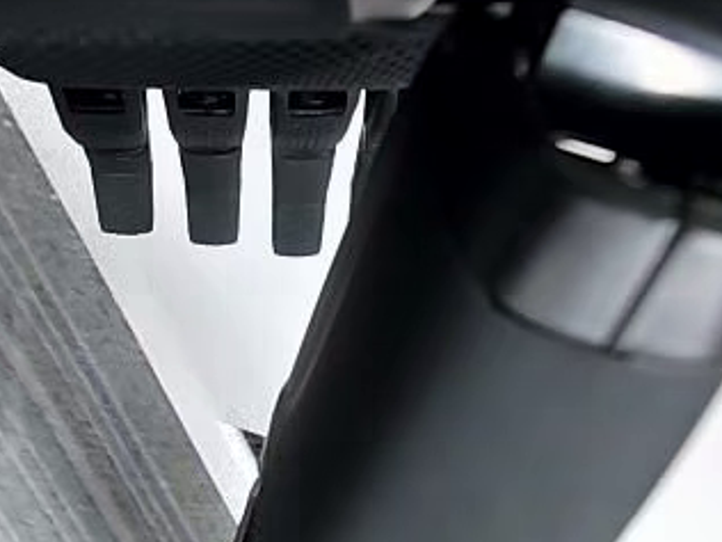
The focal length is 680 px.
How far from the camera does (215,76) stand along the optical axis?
8.0cm

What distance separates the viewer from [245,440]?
22.02 inches

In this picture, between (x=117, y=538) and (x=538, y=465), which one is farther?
(x=117, y=538)

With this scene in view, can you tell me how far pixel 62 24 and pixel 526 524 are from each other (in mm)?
60

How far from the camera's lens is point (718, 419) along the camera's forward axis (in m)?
0.228

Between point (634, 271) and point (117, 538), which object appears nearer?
point (634, 271)

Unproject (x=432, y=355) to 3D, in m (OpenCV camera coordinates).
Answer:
(0.005, 0.006, 0.051)

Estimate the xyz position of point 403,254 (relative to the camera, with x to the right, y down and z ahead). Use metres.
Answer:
(0.003, -0.001, 0.050)

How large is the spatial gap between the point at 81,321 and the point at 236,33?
0.575 m

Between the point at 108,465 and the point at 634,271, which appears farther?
the point at 108,465

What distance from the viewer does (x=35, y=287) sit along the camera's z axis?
0.557 m

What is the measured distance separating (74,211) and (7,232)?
0.189 ft

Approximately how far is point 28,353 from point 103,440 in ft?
0.352

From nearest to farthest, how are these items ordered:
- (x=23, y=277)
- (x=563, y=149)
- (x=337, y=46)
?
(x=563, y=149), (x=337, y=46), (x=23, y=277)

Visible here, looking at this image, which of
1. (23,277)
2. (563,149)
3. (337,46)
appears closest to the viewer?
(563,149)

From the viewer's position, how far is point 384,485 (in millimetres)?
56

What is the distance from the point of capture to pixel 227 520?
2.211ft

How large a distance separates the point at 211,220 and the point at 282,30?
0.383 feet

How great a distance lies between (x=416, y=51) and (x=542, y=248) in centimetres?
3.2

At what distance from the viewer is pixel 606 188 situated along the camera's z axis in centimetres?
4.6

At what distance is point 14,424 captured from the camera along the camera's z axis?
1.799ft

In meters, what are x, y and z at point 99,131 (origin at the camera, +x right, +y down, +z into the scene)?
(-0.049, -0.026, 0.122)

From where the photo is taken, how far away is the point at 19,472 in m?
0.551
